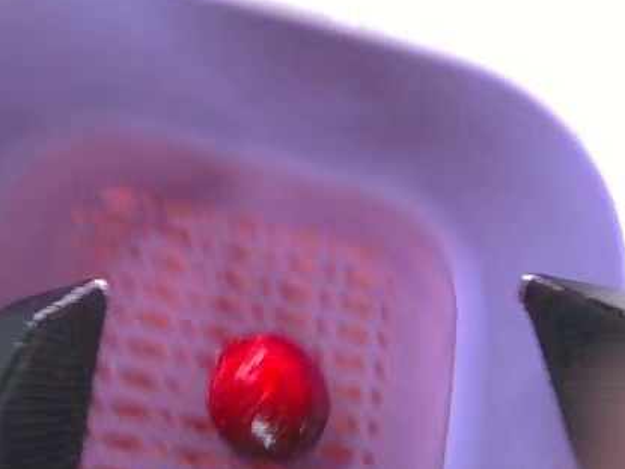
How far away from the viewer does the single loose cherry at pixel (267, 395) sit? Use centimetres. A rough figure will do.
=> 14 centimetres
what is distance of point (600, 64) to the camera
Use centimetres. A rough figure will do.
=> 23 centimetres
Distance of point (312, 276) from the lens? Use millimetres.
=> 165 millimetres
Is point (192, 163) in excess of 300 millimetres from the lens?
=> no
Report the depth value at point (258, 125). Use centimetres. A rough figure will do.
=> 16 centimetres
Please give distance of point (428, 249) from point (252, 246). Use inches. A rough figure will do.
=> 2 inches
